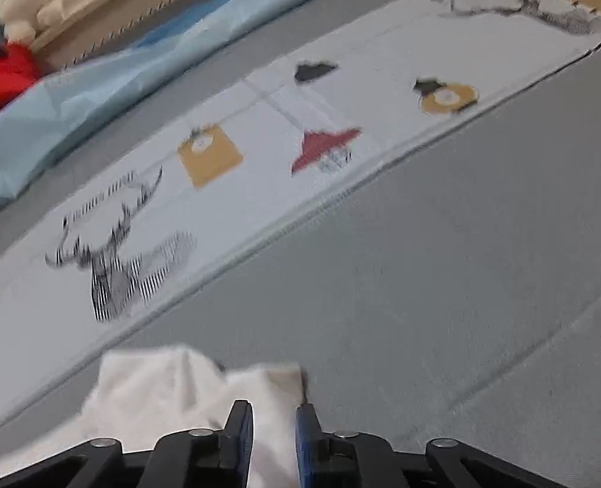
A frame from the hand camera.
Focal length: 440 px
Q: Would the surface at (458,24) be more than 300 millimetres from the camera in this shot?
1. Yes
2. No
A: 1. Yes
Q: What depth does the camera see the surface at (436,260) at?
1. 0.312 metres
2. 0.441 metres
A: 1. 0.312 metres
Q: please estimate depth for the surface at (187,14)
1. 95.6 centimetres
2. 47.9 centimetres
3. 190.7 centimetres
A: 1. 95.6 centimetres
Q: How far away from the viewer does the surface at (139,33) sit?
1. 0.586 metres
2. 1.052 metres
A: 2. 1.052 metres
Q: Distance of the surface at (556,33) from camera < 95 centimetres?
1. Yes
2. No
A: 1. Yes
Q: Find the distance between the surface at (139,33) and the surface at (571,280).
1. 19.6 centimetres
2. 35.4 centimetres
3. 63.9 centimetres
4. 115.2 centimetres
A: 4. 115.2 centimetres
